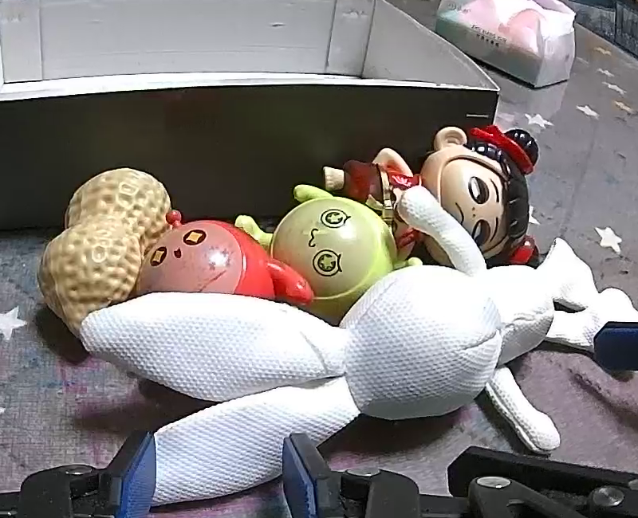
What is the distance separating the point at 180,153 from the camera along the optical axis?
252mm

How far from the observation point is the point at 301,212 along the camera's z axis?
0.705ft

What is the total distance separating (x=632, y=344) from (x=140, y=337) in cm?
18.4

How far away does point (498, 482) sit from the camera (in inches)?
3.99

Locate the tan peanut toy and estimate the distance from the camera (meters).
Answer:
[104,252], 0.196 meters

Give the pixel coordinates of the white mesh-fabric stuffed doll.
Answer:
(374, 355)

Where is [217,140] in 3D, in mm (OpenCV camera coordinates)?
(-43, -52, 252)

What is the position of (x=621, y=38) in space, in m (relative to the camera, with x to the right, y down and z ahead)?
(1.307, -0.933, 2.159)

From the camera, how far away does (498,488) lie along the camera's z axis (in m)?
0.099

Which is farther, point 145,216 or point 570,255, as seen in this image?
point 570,255

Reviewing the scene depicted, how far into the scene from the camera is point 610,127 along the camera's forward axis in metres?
0.481

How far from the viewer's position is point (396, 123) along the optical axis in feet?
0.882

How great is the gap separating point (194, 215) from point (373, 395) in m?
0.138

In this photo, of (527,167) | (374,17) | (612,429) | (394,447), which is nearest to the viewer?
(394,447)

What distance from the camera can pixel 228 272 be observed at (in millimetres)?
187

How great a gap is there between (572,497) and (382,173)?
6.26 inches

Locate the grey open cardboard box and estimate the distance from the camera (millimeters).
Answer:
[192,156], 254 millimeters

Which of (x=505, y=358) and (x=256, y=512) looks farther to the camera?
(x=505, y=358)

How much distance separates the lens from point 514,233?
0.827 ft

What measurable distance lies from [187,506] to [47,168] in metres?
0.158
